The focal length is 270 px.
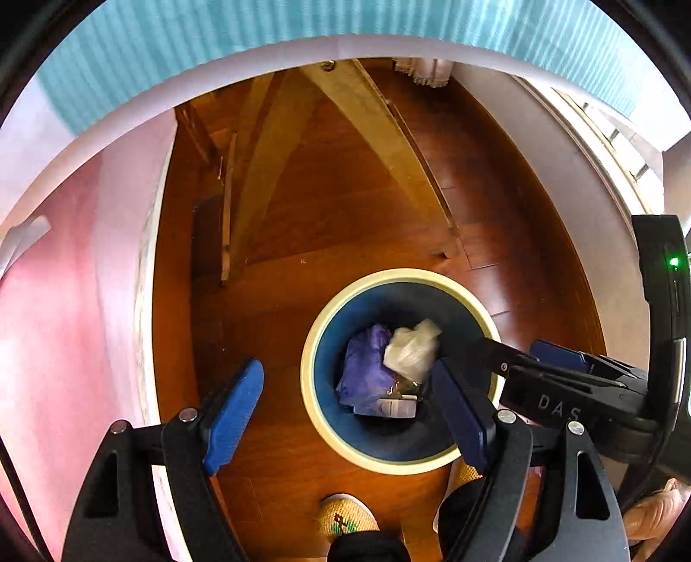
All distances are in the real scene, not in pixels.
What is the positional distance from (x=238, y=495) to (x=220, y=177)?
777 mm

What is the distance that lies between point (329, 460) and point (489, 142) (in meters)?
1.05

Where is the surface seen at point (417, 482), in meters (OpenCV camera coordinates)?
(0.153, 0.397, 0.439)

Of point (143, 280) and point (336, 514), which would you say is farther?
point (336, 514)

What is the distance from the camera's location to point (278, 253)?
59.3 cm

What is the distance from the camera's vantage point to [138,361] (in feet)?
0.74

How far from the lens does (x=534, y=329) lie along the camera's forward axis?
534 mm

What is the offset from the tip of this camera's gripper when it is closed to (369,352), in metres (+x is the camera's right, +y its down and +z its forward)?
(0.041, 0.062, 0.284)

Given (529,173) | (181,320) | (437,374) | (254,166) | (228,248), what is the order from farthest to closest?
(529,173) → (228,248) → (181,320) → (254,166) → (437,374)

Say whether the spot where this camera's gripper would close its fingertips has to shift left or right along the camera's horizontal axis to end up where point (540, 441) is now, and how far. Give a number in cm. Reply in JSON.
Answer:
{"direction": "right", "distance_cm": 6.6}

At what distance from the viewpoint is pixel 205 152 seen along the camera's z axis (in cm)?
52.0

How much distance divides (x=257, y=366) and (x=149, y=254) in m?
0.29

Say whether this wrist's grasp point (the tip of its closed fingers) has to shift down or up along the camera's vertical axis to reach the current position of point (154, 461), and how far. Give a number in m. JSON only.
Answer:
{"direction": "down", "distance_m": 0.022}

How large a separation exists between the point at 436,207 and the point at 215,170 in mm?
547

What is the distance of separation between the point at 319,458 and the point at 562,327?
68.4 centimetres

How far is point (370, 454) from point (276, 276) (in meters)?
0.42

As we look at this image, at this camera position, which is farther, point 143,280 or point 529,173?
point 529,173

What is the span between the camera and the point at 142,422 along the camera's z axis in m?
0.20

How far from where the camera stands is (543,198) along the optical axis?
58.3cm

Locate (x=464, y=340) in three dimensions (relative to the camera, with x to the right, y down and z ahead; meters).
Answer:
(0.168, 0.067, 0.341)

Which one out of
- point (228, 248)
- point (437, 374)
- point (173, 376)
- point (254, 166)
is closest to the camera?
point (437, 374)

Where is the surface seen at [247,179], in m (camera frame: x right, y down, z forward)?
(-0.110, -0.129, 0.271)

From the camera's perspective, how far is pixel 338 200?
0.64 m

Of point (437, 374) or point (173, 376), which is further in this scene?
point (173, 376)

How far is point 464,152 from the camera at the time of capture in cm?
70.4

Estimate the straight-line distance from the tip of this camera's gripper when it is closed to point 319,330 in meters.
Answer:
0.16

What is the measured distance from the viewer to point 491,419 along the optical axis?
7.0cm
